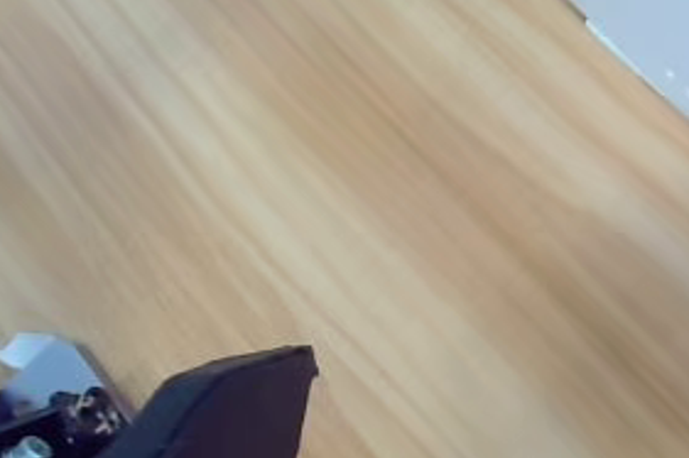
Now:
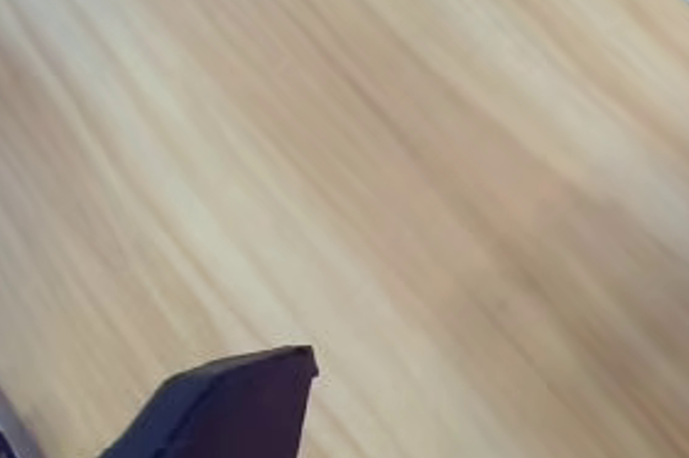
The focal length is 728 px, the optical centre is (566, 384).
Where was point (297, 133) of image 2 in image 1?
[351, 163]
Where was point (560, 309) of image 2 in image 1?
[552, 285]
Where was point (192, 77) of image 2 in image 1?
[266, 122]
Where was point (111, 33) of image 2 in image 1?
[198, 88]
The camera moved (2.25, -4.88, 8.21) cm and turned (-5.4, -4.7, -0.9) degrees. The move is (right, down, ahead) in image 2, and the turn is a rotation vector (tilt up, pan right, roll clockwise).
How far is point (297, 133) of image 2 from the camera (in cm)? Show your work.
In image 1: (351, 163)
Lens distortion: small
Corrected for the turn = (351, 163) rotated by (5.4, 4.7, 0.9) degrees = (413, 88)
Parallax in x = 413 - 297 = 116 px
Pixels from centre = 413 - 566 = -153 px
Depth = (focal length * move right - pixels from centre * move ahead) / parallax = (728 * 2.25 - (-153) * 8.21) / 116 = (1638 - (-1256.13)) / 116 = 2894.13 / 116 = 24.9 cm
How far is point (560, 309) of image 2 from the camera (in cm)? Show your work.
In image 1: (552, 285)
Lens distortion: small
Corrected for the turn = (552, 285) rotated by (5.4, 4.7, 0.9) degrees = (614, 214)
Parallax in y = 214 - 309 = -95 px
Pixels from centre = 214 - 384 = -170 px
Depth = (focal length * move down - pixels from centre * move ahead) / parallax = (728 * (-4.88) - (-170) * 8.21) / (-95) = (-3552.64 - (-1395.7)) / (-95) = -2156.94 / (-95) = 22.7 cm
